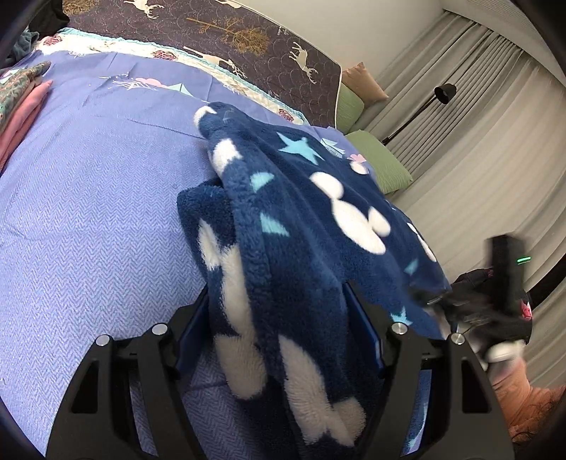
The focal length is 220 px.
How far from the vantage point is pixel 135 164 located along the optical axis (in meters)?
0.133

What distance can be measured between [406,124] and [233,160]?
5.285 ft

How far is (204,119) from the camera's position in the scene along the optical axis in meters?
0.157

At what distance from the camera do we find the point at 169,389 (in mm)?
45

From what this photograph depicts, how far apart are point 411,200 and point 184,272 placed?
1.454m

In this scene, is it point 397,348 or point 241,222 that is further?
point 241,222

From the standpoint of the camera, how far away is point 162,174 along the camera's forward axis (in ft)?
0.470

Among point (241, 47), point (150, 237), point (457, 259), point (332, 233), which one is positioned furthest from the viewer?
point (457, 259)

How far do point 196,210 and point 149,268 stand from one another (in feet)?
0.135

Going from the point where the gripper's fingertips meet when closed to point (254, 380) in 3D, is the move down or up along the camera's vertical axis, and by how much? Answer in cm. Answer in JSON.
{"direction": "down", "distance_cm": 3.0}

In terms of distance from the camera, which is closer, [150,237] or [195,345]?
[195,345]

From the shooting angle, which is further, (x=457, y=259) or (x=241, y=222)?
(x=457, y=259)

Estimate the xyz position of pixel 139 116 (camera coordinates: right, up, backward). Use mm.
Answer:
(-149, 119, -171)

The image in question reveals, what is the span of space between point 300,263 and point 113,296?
3.58 inches

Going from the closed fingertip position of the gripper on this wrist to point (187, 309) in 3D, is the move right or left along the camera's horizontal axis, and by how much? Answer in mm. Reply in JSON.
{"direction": "left", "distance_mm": 40}

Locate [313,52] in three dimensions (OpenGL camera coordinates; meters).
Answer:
(0.205, 1.086, -1.001)

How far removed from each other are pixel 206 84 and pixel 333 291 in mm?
685

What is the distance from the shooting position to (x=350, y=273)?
12.5 centimetres

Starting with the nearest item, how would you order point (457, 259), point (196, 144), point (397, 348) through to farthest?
point (397, 348), point (196, 144), point (457, 259)

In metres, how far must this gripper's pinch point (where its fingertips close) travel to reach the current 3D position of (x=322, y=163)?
0.149

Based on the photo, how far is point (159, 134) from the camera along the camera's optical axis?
0.172 metres

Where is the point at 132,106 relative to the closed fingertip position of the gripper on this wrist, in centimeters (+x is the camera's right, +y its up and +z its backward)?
(-17.0, 17.6, -4.7)

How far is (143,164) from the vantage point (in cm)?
13.8

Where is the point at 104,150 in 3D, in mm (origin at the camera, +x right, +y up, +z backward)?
(-138, 62, -121)

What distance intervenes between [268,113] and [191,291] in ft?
2.576

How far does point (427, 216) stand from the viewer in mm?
1151

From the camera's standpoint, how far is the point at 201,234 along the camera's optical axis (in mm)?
112
